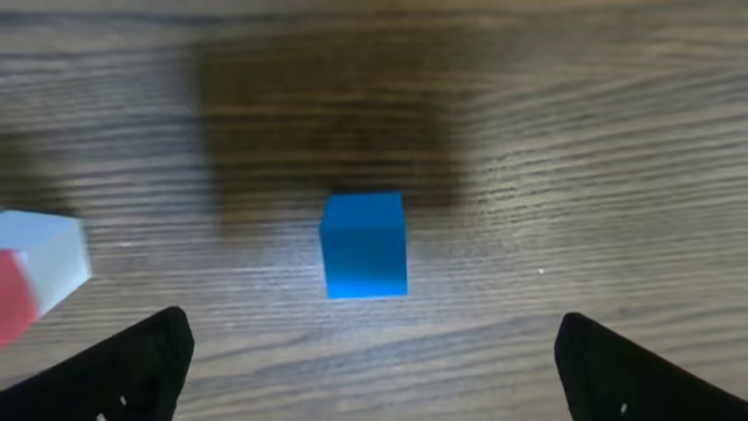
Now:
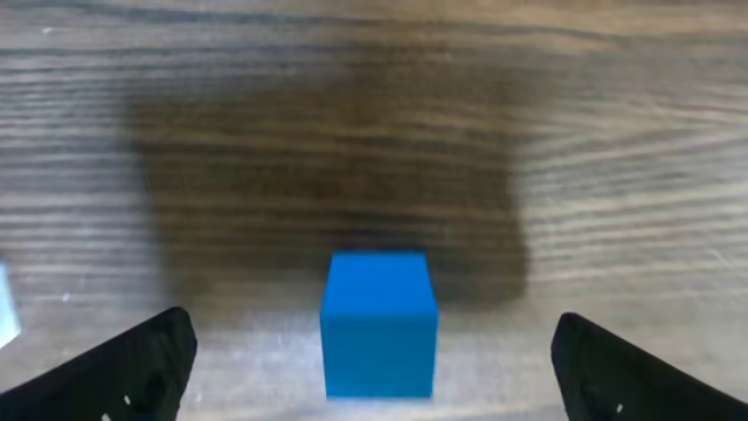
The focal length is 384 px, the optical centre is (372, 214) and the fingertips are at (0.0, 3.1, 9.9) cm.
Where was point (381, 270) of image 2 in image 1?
[365, 203]
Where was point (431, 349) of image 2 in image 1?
[403, 253]
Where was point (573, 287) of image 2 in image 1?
[518, 212]
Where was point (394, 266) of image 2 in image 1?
[375, 199]
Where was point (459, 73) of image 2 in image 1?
[413, 48]
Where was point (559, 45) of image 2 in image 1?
[484, 21]
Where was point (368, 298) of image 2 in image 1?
[355, 219]
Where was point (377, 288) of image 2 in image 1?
[361, 213]
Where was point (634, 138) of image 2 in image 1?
[550, 89]
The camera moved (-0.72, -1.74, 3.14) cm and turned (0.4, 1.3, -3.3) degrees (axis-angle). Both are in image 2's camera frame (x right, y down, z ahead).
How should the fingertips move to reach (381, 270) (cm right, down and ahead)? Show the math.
Match in image 1: (365, 203)
Lens distortion: small
Corrected for the turn = (365, 203) rotated by (-0.4, -1.3, 3.3) degrees = (357, 205)
Disparity in y = 205 - 270 = -65 px
Pixels from centre = 205 - 214 = -9 px
Depth = (focal length * move down - pixels from centre * move ahead) / disparity = (384 * (-1.74) - (-9) * 3.14) / (-65) = (-668.16 - (-28.26)) / (-65) = -639.9 / (-65) = 9.8 cm
Right of the camera = (x - centre x) * depth / focal length = (381 - 372) * 9.8 / 384 = 0.2 cm
Down from the camera = (y - centre y) * depth / focal length = (270 - 214) * 9.8 / 384 = 1.4 cm
From the fingertips = (right, down, depth) - fingertips = (0.2, 1.4, 9.8) - (0.0, 3.1, 9.9) = (0.2, -1.7, -0.1) cm
Between the fingers? maybe
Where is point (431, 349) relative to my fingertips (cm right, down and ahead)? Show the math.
Match in image 1: (403, 253)
Lens distortion: small
Corrected for the turn = (403, 253) rotated by (-0.4, -1.3, 3.3) degrees = (392, 257)
Disparity in y = 257 - 349 = -92 px
Pixels from centre = 257 - 214 = 43 px
Depth = (focal length * move down - pixels from centre * move ahead) / disparity = (384 * (-1.74) - 43 * 3.14) / (-92) = (-668.16 - 135.02) / (-92) = -803.18 / (-92) = 8.7 cm
Right of the camera = (x - centre x) * depth / focal length = (431 - 372) * 8.7 / 384 = 1.3 cm
Down from the camera = (y - centre y) * depth / focal length = (349 - 214) * 8.7 / 384 = 3.1 cm
From the fingertips = (right, down, depth) - fingertips = (1.3, 3.1, 8.7) - (0.0, 3.1, 9.9) = (1.3, 0.0, -1.2) cm
Between the fingers? yes
